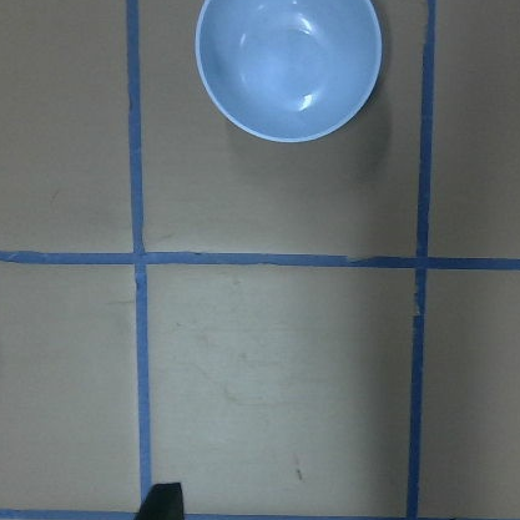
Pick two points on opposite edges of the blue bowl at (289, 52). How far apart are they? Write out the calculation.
True span ≈ 13.4 cm
Edge pixels: (197, 62), (379, 62)
Apparent span = 379 - 197 = 182 px
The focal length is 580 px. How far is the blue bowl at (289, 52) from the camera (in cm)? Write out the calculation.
Distance = focal length × true span / apparent span = 580 × 13.4 / 182 = 42.7 cm
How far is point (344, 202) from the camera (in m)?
0.494
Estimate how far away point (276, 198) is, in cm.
49.3
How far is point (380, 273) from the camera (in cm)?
50.2
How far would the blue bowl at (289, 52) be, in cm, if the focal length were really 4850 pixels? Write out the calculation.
Distance = focal length × true span / apparent span = 4850 × 13.4 / 182 = 357.1 cm
